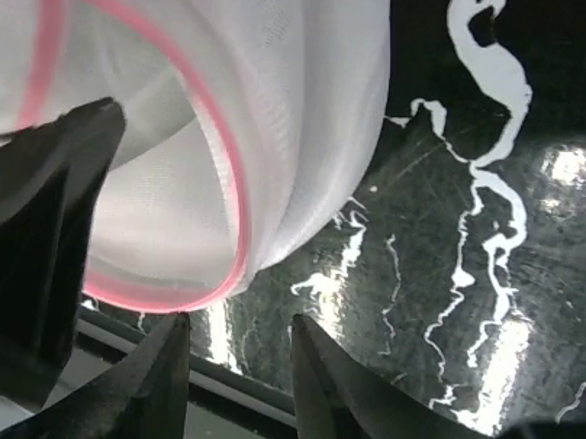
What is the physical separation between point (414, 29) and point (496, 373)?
12.7 centimetres

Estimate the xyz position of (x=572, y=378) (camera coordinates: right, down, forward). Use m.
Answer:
(0.095, 0.055, 0.200)

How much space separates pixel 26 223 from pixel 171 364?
44 mm

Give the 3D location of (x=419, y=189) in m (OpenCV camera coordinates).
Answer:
(0.041, -0.010, 0.189)

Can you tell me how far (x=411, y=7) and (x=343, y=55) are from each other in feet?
0.094

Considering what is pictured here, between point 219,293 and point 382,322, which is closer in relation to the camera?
point 219,293

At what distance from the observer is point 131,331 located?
32.0 centimetres

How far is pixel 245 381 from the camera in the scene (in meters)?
0.291

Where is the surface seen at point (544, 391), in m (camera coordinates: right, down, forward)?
(0.090, 0.062, 0.208)

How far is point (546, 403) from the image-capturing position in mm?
210

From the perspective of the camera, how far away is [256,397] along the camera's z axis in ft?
0.970

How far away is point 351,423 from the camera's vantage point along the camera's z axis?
7.8 centimetres

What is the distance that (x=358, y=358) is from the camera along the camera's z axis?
24.3 centimetres

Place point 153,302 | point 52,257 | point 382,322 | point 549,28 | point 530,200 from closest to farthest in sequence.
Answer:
point 52,257 → point 549,28 → point 530,200 → point 153,302 → point 382,322

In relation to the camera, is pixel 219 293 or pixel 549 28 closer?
pixel 549 28

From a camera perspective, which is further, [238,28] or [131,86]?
[131,86]

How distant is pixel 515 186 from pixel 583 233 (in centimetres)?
2.4

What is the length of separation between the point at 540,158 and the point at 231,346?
17.2 cm

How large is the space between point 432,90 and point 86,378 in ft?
0.997

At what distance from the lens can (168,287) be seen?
0.659ft

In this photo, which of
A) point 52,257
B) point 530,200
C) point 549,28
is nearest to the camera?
point 52,257

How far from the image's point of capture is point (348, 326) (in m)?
0.236

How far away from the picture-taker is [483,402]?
0.223m
